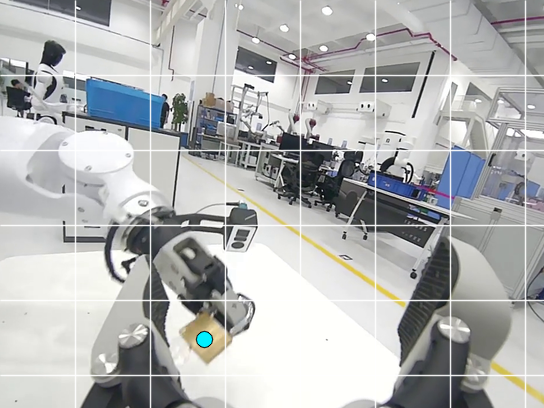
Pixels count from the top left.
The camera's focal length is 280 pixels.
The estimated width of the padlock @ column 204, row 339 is 0.04 metres.
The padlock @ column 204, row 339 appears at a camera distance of 0.27 metres.
